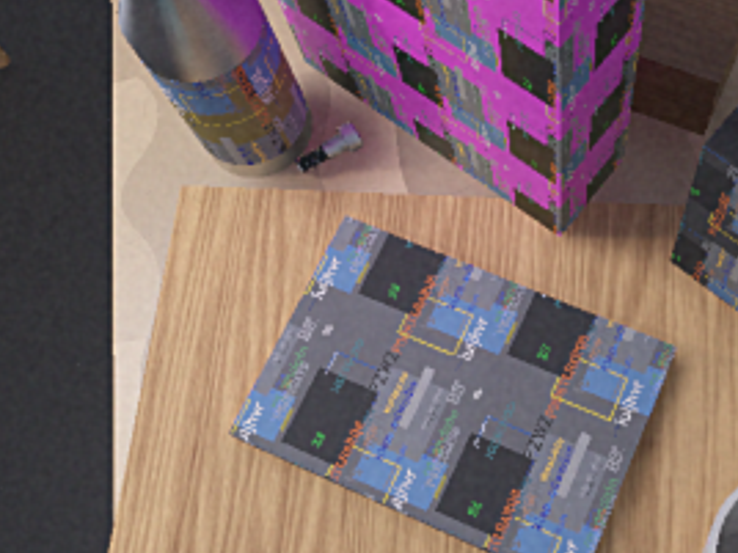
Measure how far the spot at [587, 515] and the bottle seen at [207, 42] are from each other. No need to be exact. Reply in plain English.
Straight-line distance, the spot at [587, 515] to the bottle seen at [207, 42]: 0.27 meters.

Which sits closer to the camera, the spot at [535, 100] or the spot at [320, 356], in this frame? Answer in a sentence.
Of the spot at [535, 100] and the spot at [320, 356], the one in front from the camera's view is the spot at [535, 100].

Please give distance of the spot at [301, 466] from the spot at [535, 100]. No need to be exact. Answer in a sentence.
The spot at [535, 100] lies at a distance from the spot at [301, 466] of about 0.21 meters.

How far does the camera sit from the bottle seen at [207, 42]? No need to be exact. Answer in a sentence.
Measured from the camera, the bottle seen at [207, 42] is 0.44 meters away.

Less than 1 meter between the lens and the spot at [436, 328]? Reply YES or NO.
YES

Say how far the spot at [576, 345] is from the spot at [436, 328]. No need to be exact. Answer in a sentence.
The spot at [576, 345] and the spot at [436, 328] are 0.07 meters apart.

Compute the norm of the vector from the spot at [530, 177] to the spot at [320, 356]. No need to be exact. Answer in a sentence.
In the real scene, the spot at [530, 177] and the spot at [320, 356] are separated by 0.14 meters, point to point.

